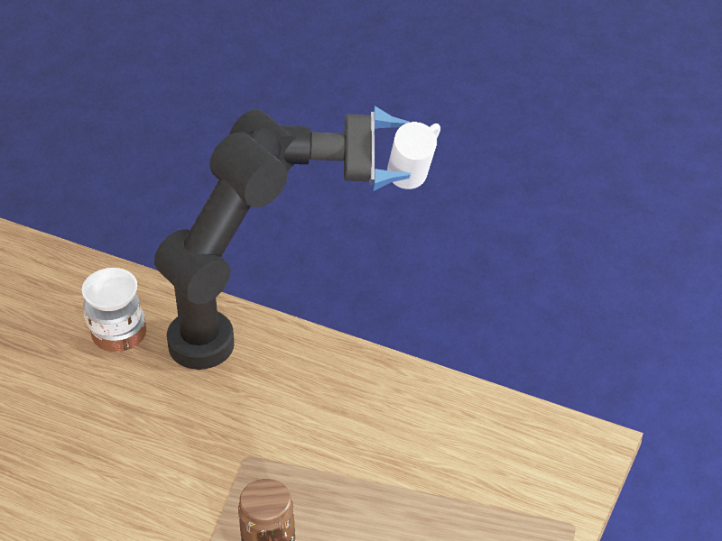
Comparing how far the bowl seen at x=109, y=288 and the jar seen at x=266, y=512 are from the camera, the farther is the bowl.
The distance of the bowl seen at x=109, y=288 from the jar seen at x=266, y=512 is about 0.55 meters.
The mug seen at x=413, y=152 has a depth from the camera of 2.44 meters.
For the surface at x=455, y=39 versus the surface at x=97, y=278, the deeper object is the surface at x=455, y=39.
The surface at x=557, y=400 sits 3.43 meters from the camera.
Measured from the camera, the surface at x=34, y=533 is 2.19 meters away.
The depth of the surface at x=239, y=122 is 2.47 meters.
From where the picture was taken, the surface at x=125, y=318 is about 2.38 meters away.
